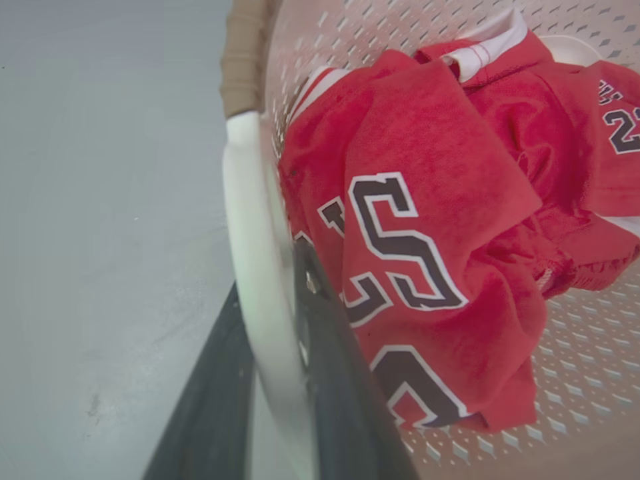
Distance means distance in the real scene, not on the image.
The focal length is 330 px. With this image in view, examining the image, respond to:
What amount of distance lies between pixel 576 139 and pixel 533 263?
0.086 m

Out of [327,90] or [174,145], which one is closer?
[327,90]

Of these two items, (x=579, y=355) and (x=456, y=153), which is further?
(x=579, y=355)

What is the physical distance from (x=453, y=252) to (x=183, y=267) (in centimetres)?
19.4

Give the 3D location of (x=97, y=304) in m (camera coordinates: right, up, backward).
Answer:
(-0.175, -0.051, -0.242)

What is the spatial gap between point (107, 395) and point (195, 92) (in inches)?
9.81

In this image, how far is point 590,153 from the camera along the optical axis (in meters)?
0.202

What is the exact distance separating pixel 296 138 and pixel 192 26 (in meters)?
0.142

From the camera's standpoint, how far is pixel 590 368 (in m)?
0.204

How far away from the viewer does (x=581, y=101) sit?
8.24 inches

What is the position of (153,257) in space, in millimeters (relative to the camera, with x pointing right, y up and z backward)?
(-128, -14, -241)

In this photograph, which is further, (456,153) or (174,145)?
(174,145)

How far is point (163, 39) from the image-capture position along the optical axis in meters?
0.217

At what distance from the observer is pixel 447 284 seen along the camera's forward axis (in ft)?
0.444

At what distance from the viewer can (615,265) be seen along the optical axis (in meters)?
0.230

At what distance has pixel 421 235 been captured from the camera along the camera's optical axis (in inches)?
5.35

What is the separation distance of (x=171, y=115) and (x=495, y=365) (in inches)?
9.60

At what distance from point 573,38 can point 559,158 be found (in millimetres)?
97

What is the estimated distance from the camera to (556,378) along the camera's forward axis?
201mm

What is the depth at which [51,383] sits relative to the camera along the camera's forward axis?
24.4cm

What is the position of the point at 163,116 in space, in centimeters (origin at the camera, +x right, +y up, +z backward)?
(-11.4, 9.1, -22.6)
